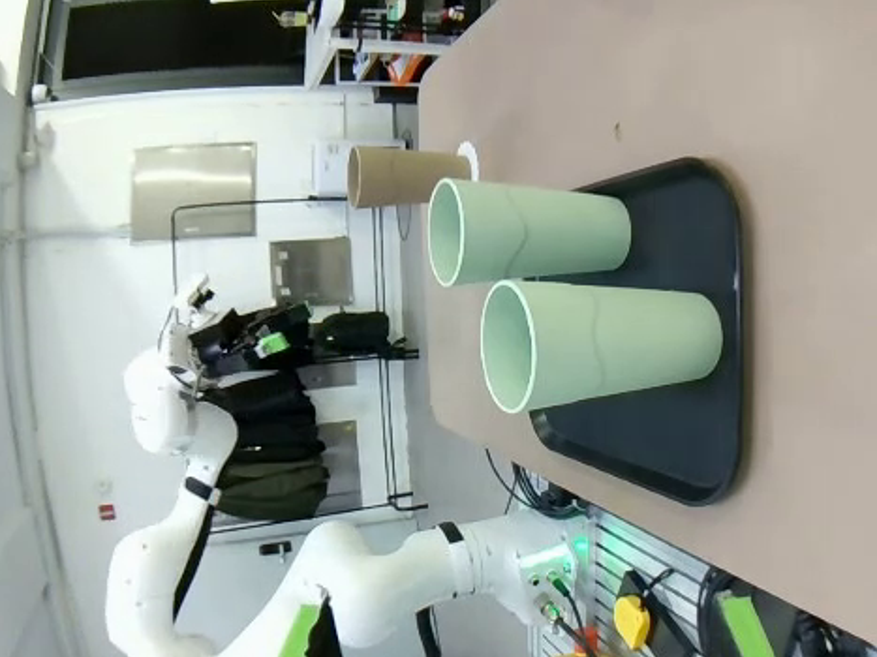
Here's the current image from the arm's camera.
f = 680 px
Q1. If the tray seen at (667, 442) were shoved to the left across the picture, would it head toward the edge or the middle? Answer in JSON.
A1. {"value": "the middle"}

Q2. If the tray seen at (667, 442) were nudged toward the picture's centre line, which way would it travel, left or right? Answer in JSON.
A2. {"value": "left"}

